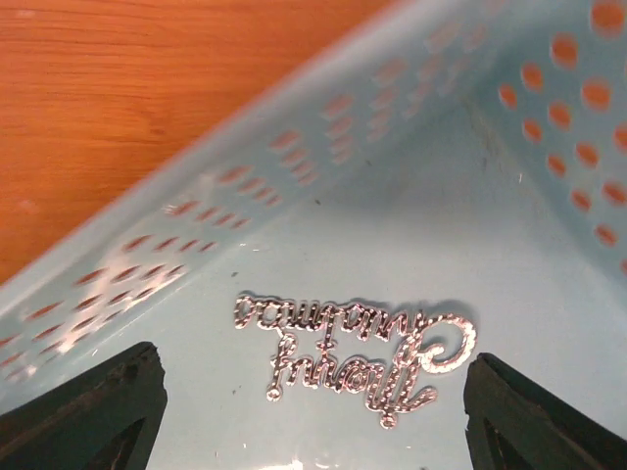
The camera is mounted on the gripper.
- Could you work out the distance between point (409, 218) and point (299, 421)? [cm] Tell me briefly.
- Straight-line distance, point (409, 218) to point (299, 421): 9.7 cm.
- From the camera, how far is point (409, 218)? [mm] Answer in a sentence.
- From the lens, point (409, 218) is about 158 mm away.
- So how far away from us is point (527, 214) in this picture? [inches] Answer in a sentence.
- The camera sees point (527, 214) at a depth of 6.1 in.
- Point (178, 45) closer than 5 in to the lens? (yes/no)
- no
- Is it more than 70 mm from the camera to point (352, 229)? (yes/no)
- yes
